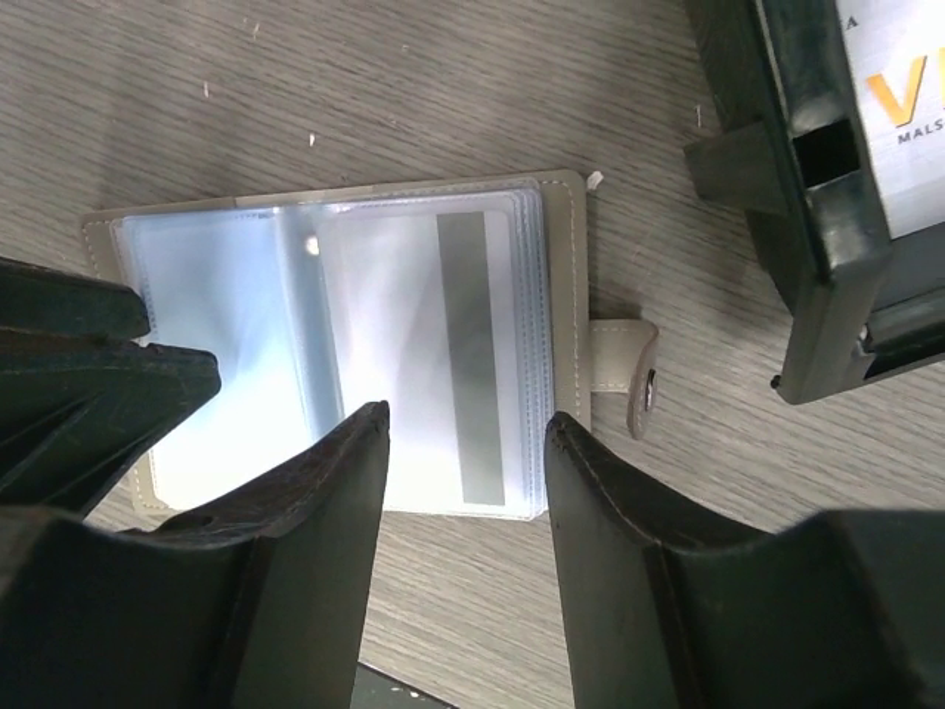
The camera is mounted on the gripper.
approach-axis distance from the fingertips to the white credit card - 4.1 cm
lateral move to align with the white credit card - right 8.7 cm
